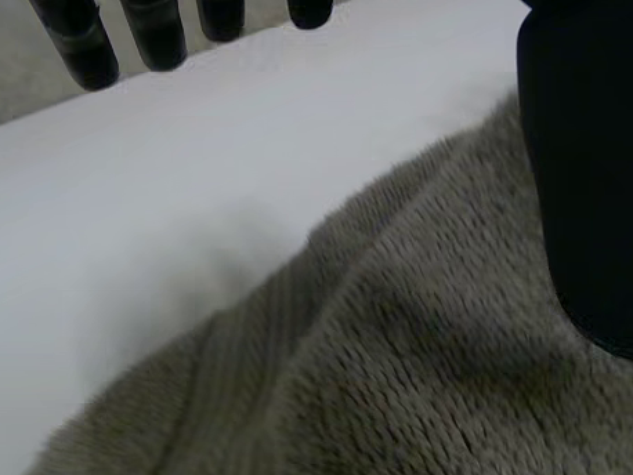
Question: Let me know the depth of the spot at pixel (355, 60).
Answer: 0.504 meters

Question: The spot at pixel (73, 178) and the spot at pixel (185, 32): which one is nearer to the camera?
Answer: the spot at pixel (73, 178)

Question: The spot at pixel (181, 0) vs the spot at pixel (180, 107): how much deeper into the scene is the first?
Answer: 0.089 meters

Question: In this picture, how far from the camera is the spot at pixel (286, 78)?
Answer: 0.509 meters

